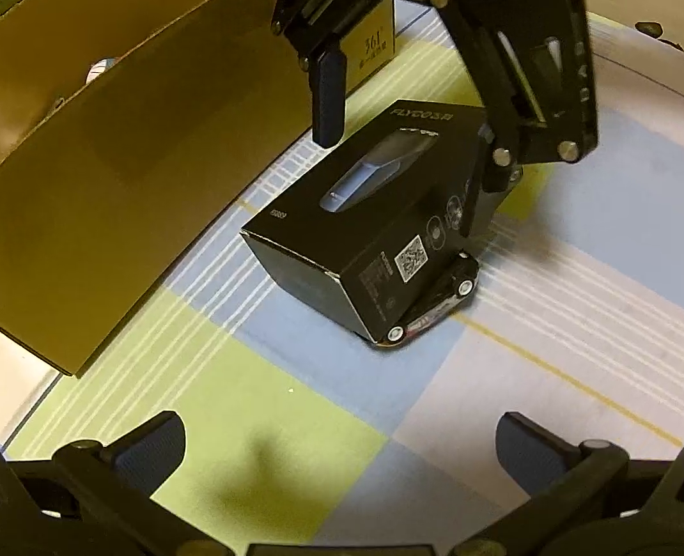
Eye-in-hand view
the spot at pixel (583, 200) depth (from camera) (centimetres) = 27
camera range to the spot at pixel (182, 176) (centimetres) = 24
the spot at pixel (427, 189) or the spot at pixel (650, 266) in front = spot at pixel (427, 189)
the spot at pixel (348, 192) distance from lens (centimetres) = 21
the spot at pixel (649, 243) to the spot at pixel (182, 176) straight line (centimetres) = 27
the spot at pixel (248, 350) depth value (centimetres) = 24
